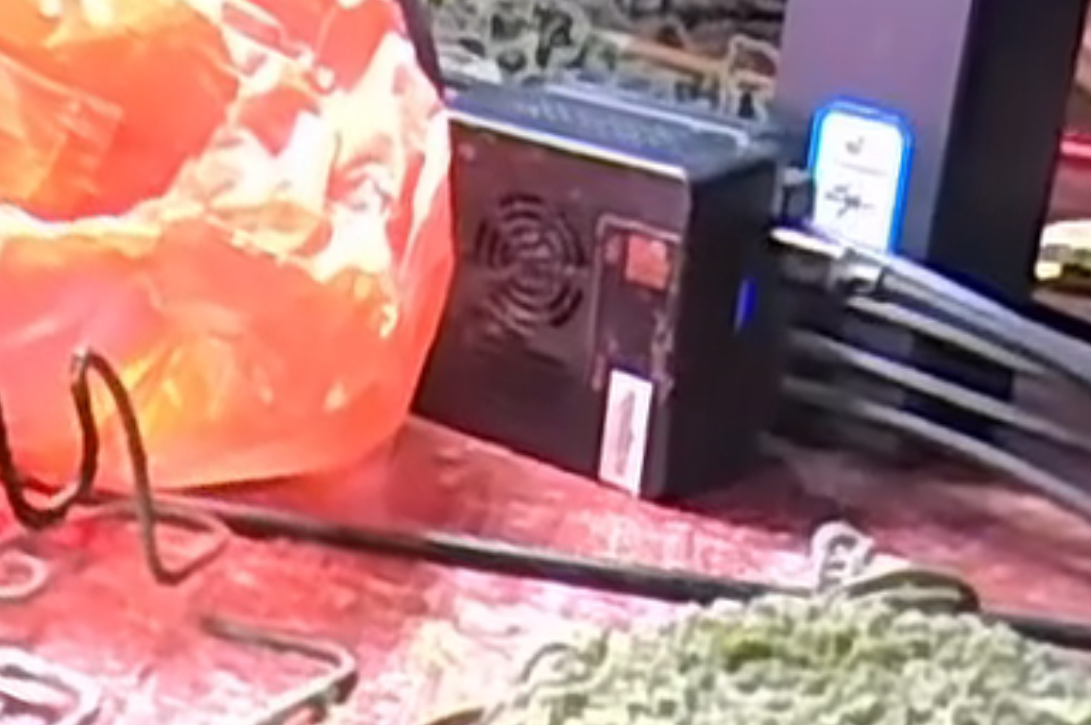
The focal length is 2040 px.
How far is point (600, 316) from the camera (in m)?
0.426
